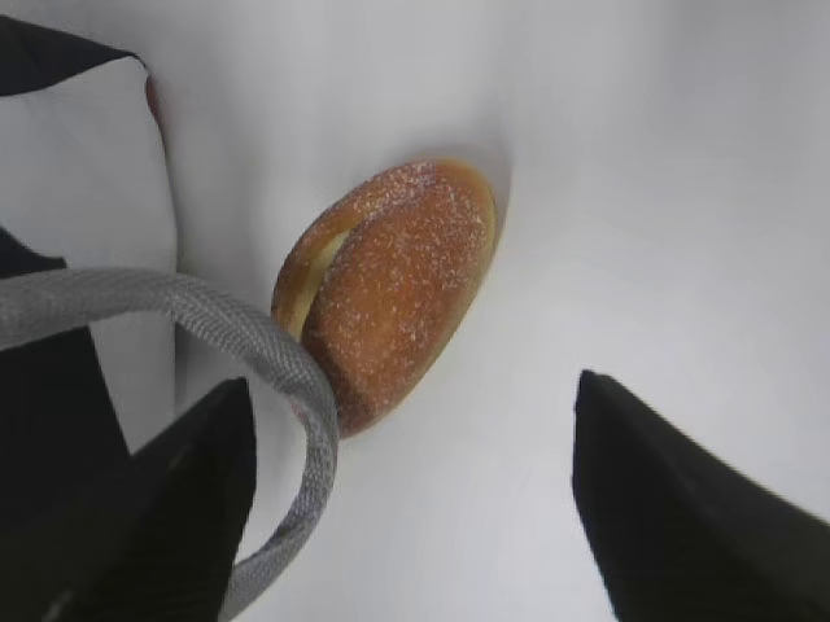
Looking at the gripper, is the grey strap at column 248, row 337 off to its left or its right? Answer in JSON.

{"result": "left"}

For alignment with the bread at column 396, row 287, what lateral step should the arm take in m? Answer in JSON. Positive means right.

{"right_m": -0.004}

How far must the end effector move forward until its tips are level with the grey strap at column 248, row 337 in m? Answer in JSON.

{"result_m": 0.062}

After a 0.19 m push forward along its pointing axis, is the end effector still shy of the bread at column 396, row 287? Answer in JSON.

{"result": false}

